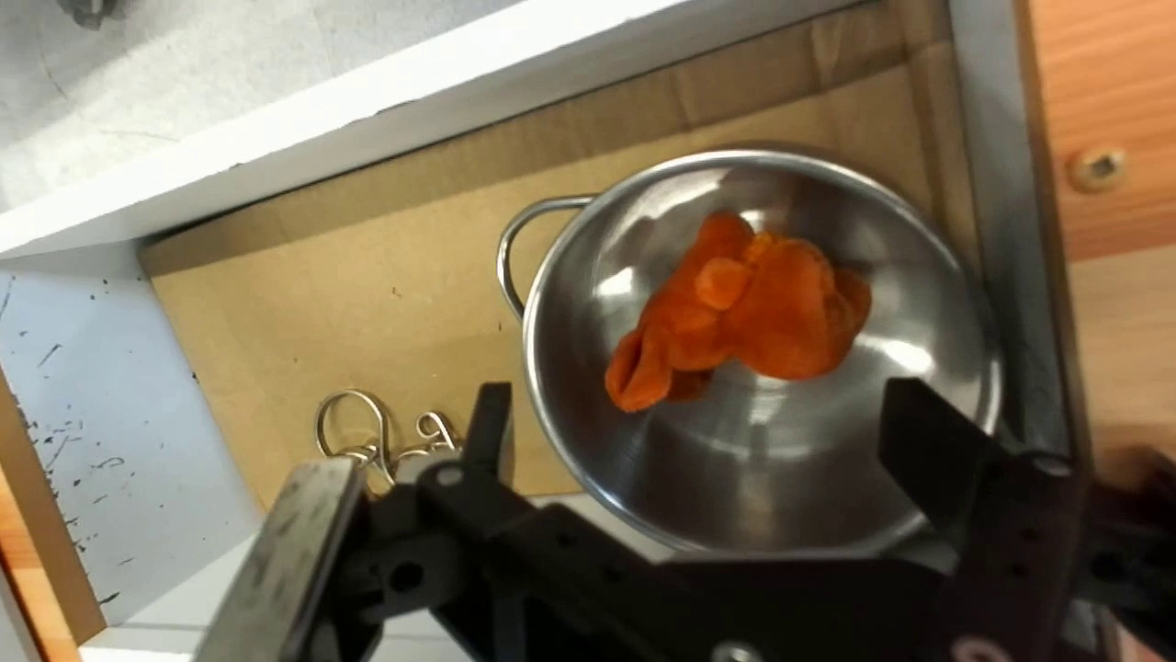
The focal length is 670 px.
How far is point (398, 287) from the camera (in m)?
0.27
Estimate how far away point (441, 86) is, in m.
0.16
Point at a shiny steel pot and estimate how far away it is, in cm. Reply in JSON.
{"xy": [740, 470], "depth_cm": 21.0}
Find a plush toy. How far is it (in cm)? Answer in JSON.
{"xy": [757, 304], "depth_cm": 17.7}
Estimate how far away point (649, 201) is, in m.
0.20
